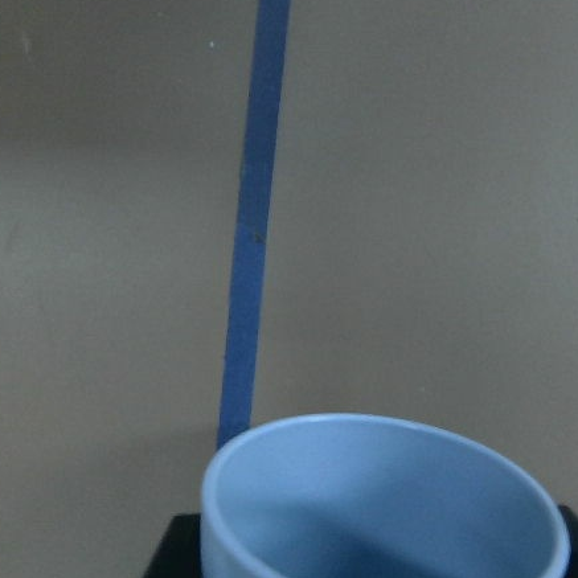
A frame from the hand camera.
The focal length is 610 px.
From the lens, the cup is about 16.2 centimeters away.
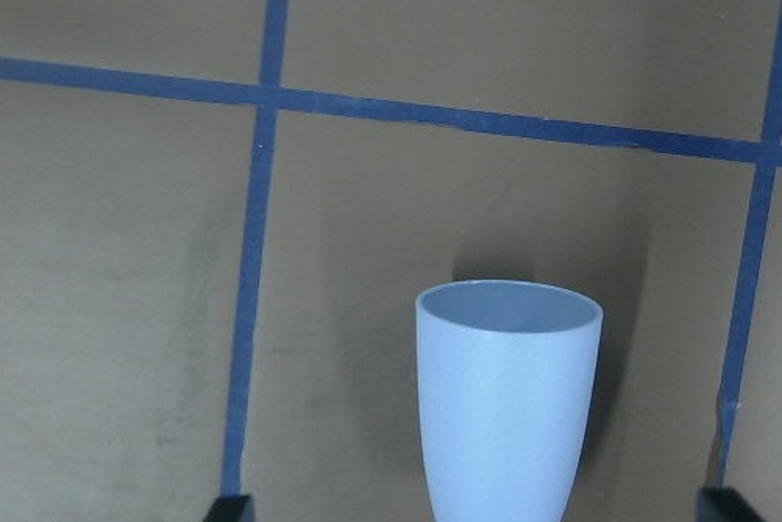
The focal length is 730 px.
From the lens, the cup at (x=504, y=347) is about 27.4 centimeters away.
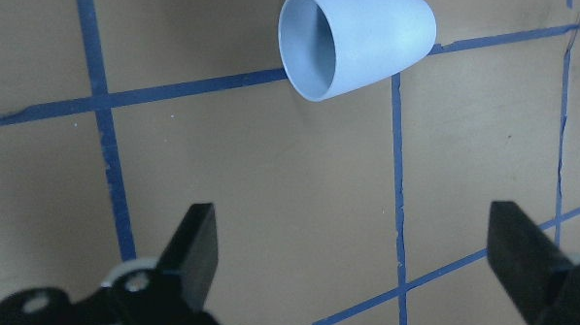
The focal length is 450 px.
From the lens, the cup is about 29.5 centimeters away.
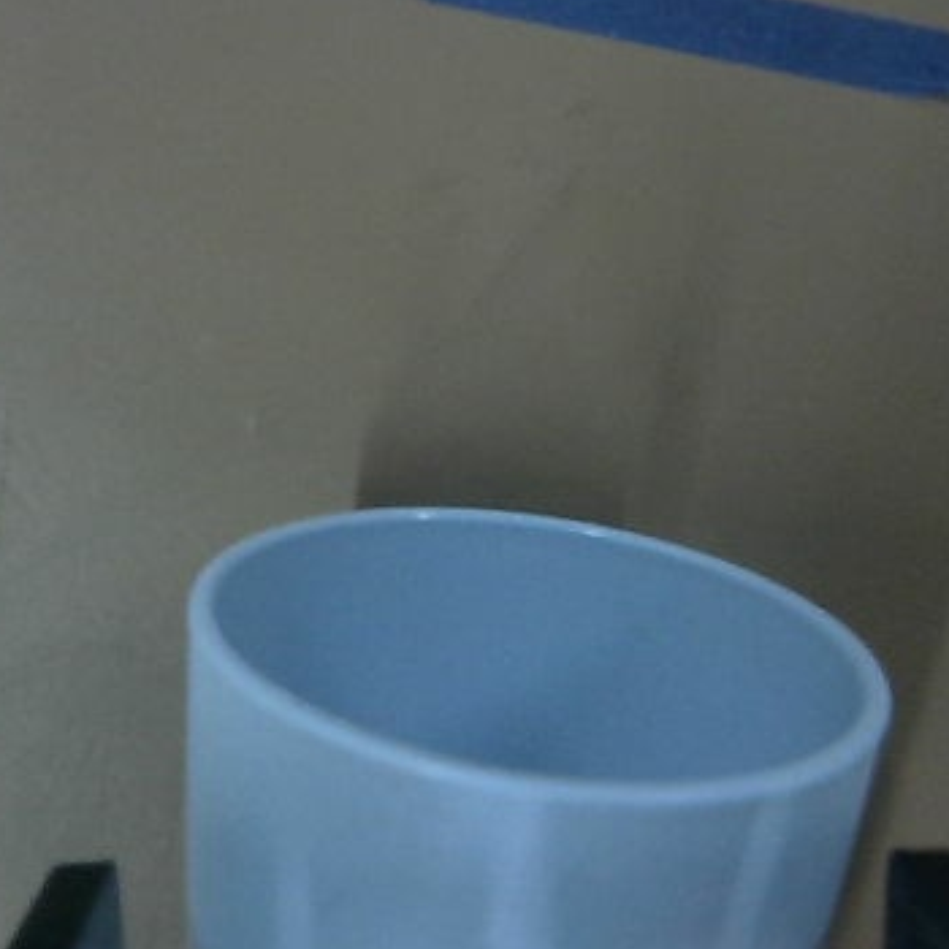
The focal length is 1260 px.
From the lens, the cup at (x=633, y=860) is about 11.5 centimeters away.
